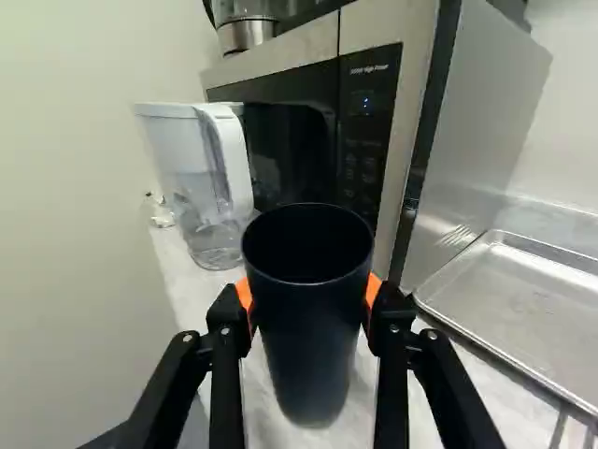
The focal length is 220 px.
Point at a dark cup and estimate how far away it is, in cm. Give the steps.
Pixel: (306, 250)
Endpoints: (307, 203), (307, 425)
Span in pixels = 425 - 203 = 222 px
Real span ≈ 17.1 cm
Distance = focal length · real span / span in pixels = 220 · 17.1 / 222 = 16.9 cm
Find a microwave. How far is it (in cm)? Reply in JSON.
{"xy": [377, 93], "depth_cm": 17.9}
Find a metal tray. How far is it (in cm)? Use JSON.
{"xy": [518, 294], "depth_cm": 32.3}
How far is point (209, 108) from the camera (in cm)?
25.2
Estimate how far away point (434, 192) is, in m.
0.22
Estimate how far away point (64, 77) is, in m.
0.44
